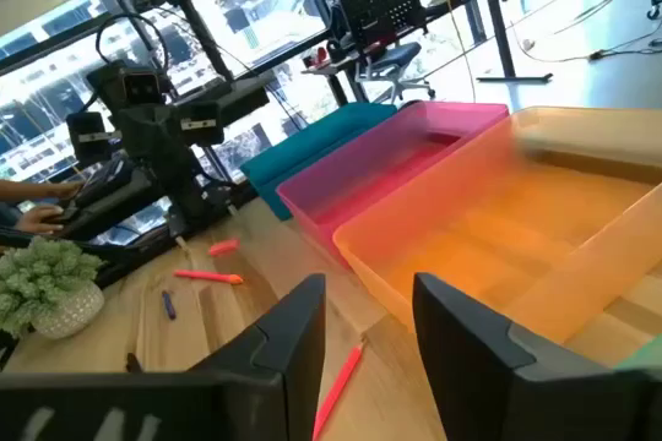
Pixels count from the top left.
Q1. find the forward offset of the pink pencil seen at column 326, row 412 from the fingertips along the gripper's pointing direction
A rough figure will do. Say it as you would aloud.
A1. thirteen centimetres

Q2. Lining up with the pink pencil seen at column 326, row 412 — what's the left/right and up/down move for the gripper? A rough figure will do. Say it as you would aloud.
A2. left by two centimetres and down by eighteen centimetres

